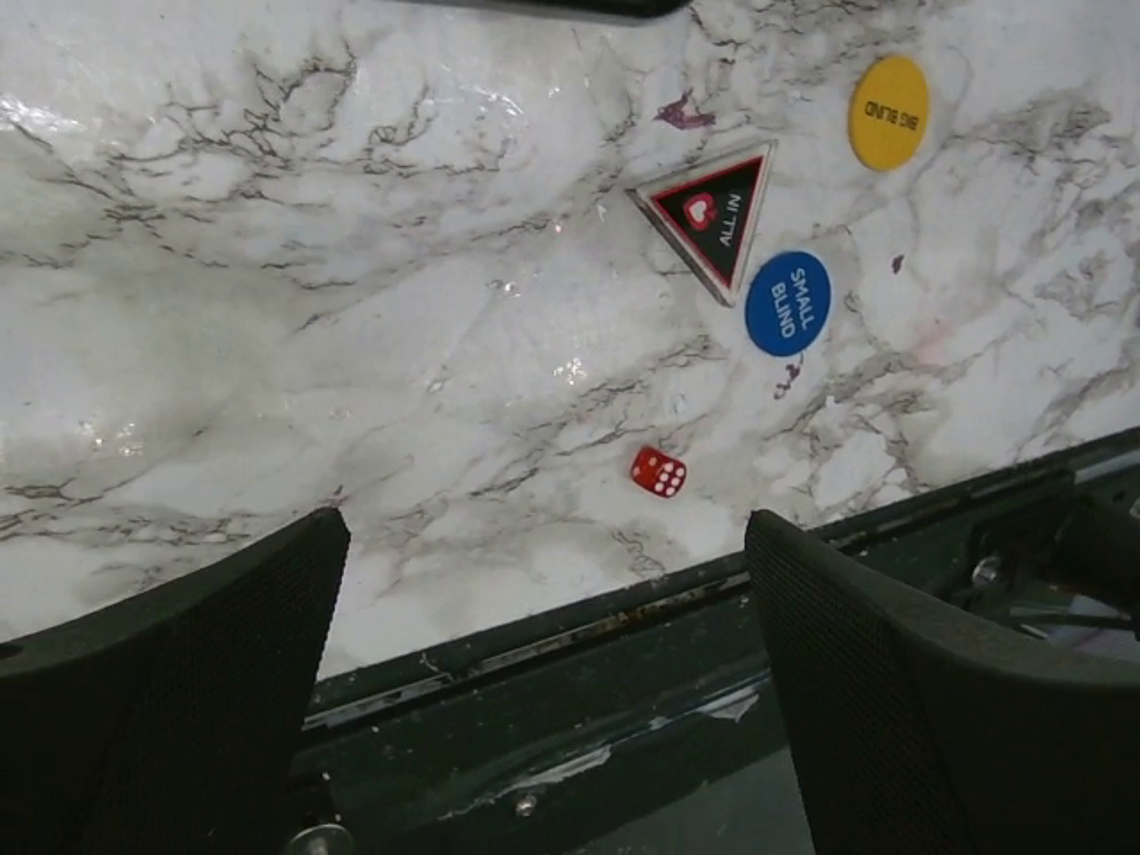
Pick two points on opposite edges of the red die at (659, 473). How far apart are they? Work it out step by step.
True span ≈ 2.3 cm
Opposite edges: (634, 461), (680, 484)
Span in the image = √((680 − 634)² + (484 − 461)²) = 51 px
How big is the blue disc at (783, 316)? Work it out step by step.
True span ≈ 4.9 cm
Opposite edges: (771, 355), (805, 253)
Span in the image = √((805 − 771)² + (355 − 253)²) = 108 px
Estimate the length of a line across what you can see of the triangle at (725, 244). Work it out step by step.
True span ≈ 5.5 cm
Opposite edges: (700, 165), (740, 288)
Span in the image = √((740 − 700)² + (288 − 165)²) = 129 px
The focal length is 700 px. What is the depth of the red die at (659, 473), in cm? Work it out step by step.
Depth = focal length × true span ÷ span in the image = 700 × 2.3 ÷ 51 = 31.6 cm
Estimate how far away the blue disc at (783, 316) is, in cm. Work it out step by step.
Depth = focal length × true span ÷ span in the image = 700 × 4.9 ÷ 108 = 31.8 cm
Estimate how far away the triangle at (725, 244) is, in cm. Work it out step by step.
Depth = focal length × true span ÷ span in the image = 700 × 5.5 ÷ 129 = 29.8 cm
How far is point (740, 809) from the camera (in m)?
0.434
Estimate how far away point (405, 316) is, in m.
0.251
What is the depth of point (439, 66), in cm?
23.1
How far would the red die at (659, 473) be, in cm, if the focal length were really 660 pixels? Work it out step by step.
Depth = focal length × true span ÷ span in the image = 660 × 2.3 ÷ 51 = 29.8 cm
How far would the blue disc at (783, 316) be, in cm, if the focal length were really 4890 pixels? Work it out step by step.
Depth = focal length × true span ÷ span in the image = 4890 × 4.9 ÷ 108 = 221.9 cm
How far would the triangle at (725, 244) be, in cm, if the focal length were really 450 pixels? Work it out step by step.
Depth = focal length × true span ÷ span in the image = 450 × 5.5 ÷ 129 = 19.2 cm
